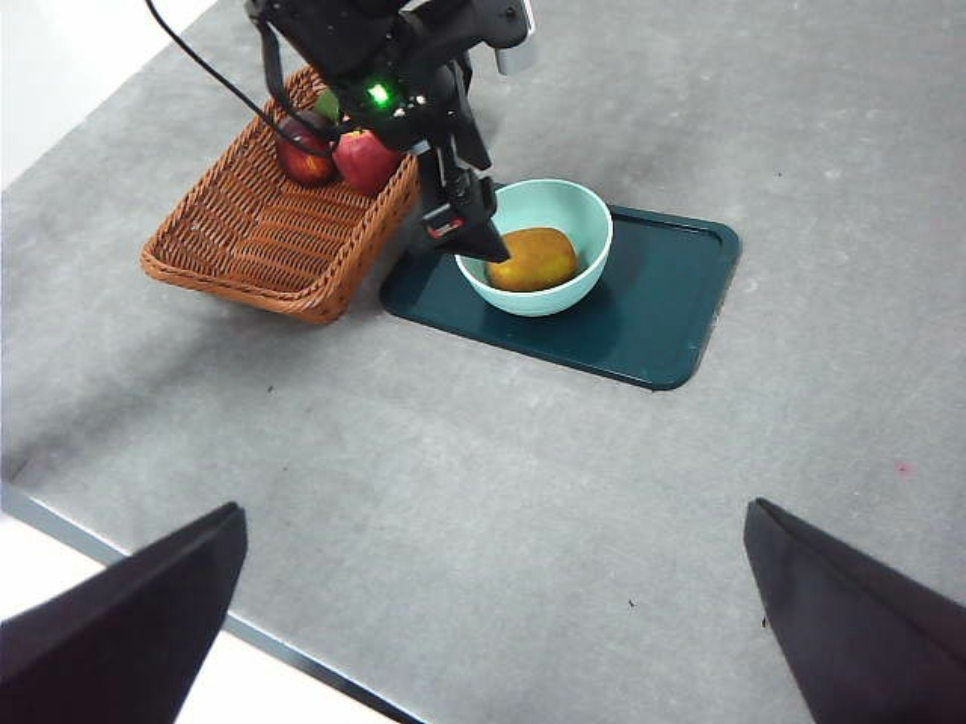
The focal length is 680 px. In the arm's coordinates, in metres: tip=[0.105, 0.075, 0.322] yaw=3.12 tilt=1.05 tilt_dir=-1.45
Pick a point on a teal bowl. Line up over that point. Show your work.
Teal bowl: pixel (568, 207)
Spot straight below the gripper: below the picture
Gap right in the picture ≈ 0.001 m
Gap up in the picture ≈ 0.376 m
Picture right, in the arm's axes = (cos(yaw), sin(yaw)) = (cos(3.12), sin(3.12)) = (-1.000, 0.022)
Picture up, in the arm's axes = (-sin(yaw), cos(yaw)) = (-0.022, -1.000)
Move = gap right × picture right + gap up × picture up = 0.001 × (-1.000, 0.022) + 0.376 × (-0.022, -1.000) = (-0.009, -0.376) m
Goal = tip + move = (0.105, 0.075) + (-0.009, -0.376) = (0.096, -0.301) m
Distance to move = √((-0.009)² + (-0.376)²) = 0.376 m
Already lined up (within 0.02 m)? 0.376 ≥ 0.02, so no
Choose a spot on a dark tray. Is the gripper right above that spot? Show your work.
Dark tray: pixel (639, 331)
Spot straight below the gripper: below the picture
Gap right in the picture ≈ 0.042 m
Gap up in the picture ≈ 0.279 m
Picture right, in the arm's axes = (cos(yaw), sin(yaw)) = (cos(3.12), sin(3.12)) = (-1.000, 0.022)
Picture up, in the arm's axes = (-sin(yaw), cos(yaw)) = (-0.022, -1.000)
Move = gap right × picture right + gap up × picture up = 0.042 × (-1.000, 0.022) + 0.279 × (-0.022, -1.000) = (-0.048, -0.278) m
Goal = tip + move = (0.105, 0.075) + (-0.048, -0.278) = (0.057, -0.203) m
Distance to move = √((-0.048)² + (-0.278)²) = 0.282 m
Lined up (within 0.02 m)? 0.282 ≥ 0.02, so no
